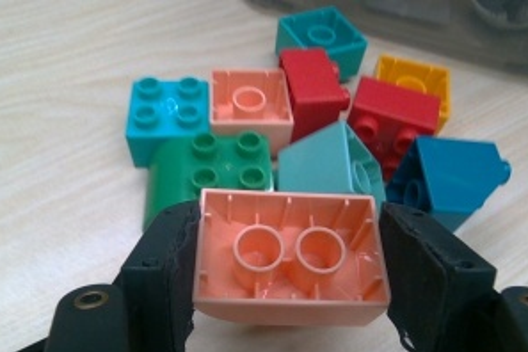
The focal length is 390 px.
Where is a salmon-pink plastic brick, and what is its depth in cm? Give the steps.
Location: (251, 107)
Endpoints: (212, 112), (290, 112)
Size in pixels = 290 - 212 = 78 px
True size ≈ 3.2 cm
Depth = focal length * true size / size in pixels = 390 * 3.2 / 78 = 16.0 cm
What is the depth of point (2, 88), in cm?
18.2
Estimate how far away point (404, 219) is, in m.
0.088
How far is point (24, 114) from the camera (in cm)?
17.4
